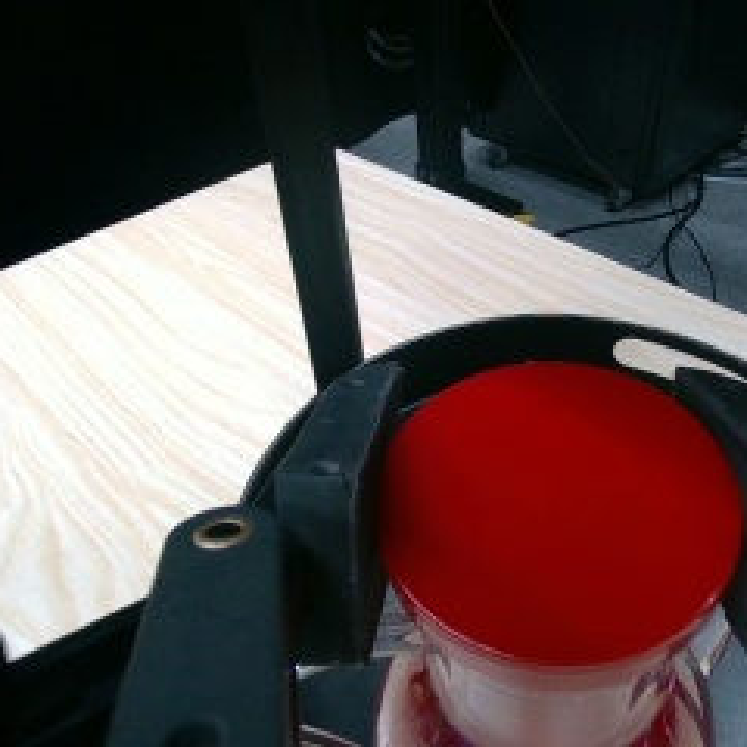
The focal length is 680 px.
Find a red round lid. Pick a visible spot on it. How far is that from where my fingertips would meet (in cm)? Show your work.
Where the fingertips would meet: pixel (528, 412), depth ≈ 11.2 cm
Red round lid: pixel (561, 505), depth ≈ 7.9 cm
Ahead = object depth - fingertip depth = 7.9 - 11.2 = -3.3 cm
Right of the fingertips ≈ 0.1 cm
Down from the fingertips ≈ 0.9 cm
Straight-line distance = √(ahead² + right² + down²) = √((-3.3)² + 0.1² + 0.9²) = 3.4 cm
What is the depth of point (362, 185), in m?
0.537
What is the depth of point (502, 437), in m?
0.086
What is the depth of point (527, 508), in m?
0.079
